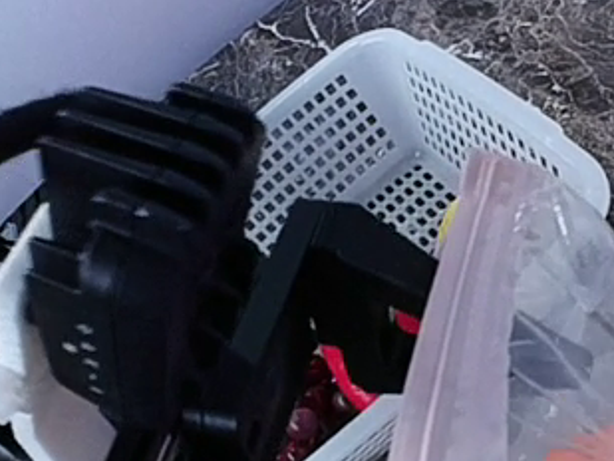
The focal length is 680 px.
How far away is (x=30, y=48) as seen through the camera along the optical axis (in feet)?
2.50

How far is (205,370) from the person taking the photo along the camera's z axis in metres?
0.15

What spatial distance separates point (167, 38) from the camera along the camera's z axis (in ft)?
2.73

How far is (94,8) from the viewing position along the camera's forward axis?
76.9cm

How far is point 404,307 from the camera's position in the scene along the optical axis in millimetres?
169

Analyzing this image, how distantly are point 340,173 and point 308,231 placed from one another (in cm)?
36.8

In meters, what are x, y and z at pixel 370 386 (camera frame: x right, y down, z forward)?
(0.019, 0.048, 0.204)

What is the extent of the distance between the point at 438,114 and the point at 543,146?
0.413ft

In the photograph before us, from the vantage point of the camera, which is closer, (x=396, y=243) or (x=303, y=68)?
(x=396, y=243)

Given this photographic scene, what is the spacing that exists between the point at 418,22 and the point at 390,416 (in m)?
0.45

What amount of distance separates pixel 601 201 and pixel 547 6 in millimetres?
321

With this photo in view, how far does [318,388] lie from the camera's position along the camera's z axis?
1.376 feet

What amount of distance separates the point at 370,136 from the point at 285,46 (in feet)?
0.86

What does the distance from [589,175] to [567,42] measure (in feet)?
0.83

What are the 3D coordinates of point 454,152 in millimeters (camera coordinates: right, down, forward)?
(107, -58, 490)

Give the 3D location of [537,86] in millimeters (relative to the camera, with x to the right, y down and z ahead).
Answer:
(185, -121, 527)

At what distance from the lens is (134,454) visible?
0.14 meters

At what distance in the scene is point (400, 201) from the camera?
1.739 ft

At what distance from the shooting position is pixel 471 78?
41.3cm
